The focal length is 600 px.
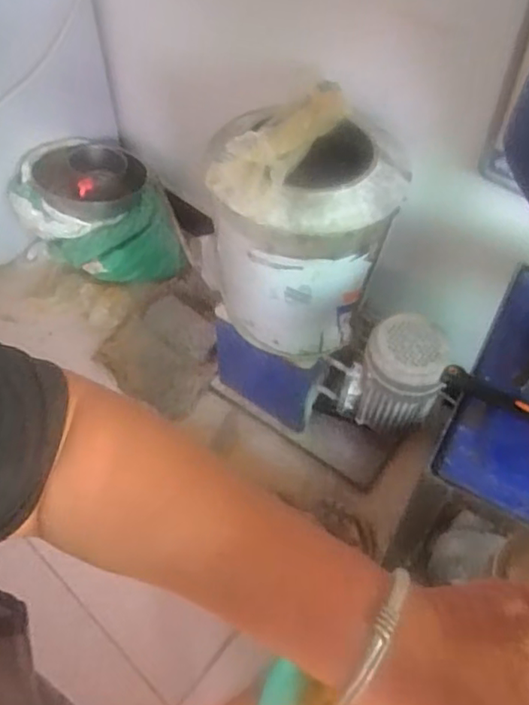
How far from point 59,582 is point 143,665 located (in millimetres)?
242

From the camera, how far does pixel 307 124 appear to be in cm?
104.4

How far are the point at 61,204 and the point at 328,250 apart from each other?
3.363 feet

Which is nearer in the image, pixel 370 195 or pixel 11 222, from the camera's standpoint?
pixel 370 195

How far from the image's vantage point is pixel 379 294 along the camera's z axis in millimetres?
1438

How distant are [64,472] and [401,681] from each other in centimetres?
19.5

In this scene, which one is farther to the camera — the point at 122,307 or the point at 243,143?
the point at 122,307

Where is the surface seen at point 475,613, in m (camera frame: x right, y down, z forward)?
(0.107, 0.131, 0.319)

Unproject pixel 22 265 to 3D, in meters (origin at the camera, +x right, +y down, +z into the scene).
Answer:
(-0.784, -0.286, 1.959)

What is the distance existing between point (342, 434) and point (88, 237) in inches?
34.78

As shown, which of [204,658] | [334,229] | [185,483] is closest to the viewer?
[185,483]

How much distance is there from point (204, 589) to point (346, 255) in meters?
0.778

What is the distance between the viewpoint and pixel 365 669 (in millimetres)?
296

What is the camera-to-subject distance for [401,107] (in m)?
1.571

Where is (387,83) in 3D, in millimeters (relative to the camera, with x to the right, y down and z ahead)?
(325, -713, 1517)

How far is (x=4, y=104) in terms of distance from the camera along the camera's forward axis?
5.459 feet

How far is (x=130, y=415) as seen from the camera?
35.0cm

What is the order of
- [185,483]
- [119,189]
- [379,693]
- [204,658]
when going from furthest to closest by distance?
[119,189] → [204,658] → [185,483] → [379,693]

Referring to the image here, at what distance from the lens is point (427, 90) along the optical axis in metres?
1.474

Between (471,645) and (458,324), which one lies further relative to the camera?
(458,324)

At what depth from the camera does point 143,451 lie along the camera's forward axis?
1.113ft

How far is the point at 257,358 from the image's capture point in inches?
65.30

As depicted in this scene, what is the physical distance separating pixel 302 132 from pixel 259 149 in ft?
0.343
